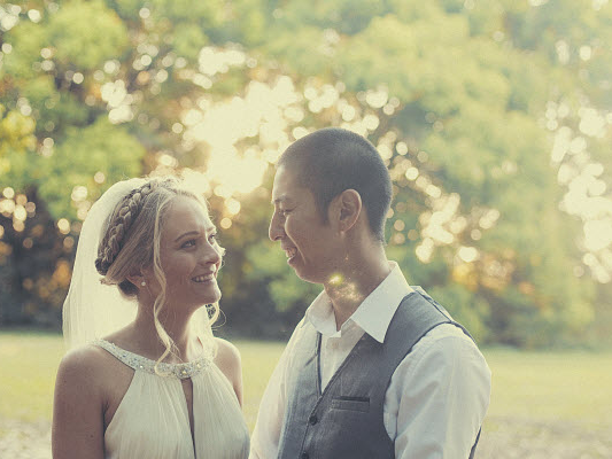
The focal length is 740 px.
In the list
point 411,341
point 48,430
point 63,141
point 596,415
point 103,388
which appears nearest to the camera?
point 411,341

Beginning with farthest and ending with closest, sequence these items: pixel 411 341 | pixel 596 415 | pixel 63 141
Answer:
pixel 63 141 → pixel 596 415 → pixel 411 341

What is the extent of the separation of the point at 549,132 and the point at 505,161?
2.72 meters

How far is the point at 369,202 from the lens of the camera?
7.41 ft

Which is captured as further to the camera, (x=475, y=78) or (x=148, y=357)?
(x=475, y=78)

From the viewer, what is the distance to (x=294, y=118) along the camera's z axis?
19638 mm

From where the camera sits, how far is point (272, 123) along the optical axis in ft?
65.3

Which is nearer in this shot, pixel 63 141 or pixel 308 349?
pixel 308 349

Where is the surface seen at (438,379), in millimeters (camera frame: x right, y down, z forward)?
(326, 370, 1845)

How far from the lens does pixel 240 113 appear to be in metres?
19.7

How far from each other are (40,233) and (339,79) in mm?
8940

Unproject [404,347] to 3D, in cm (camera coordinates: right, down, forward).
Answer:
(26, 31, 198)

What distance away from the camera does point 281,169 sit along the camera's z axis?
2.33 meters

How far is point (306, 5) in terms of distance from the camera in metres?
20.2

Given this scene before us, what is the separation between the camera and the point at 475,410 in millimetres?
1890

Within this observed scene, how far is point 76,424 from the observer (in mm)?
2235

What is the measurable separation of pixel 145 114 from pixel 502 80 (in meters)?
9.37

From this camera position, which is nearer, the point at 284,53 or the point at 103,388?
the point at 103,388

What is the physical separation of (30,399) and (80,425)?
8976 millimetres

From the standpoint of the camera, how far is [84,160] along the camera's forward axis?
56.1 feet

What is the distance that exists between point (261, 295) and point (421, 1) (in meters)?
8.99

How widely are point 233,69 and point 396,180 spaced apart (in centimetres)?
511

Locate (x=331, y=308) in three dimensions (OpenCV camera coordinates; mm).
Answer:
(80, 249, 2357)
